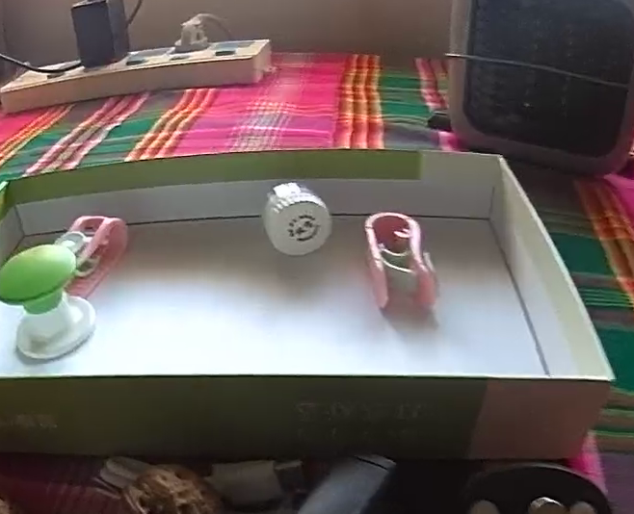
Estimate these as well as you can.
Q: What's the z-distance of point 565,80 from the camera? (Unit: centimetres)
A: 30.9 centimetres
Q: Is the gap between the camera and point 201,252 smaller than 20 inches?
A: Yep
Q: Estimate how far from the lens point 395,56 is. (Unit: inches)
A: 23.0 inches
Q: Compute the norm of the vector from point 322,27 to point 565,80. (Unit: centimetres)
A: 38.3 centimetres
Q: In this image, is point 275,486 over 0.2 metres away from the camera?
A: Nope
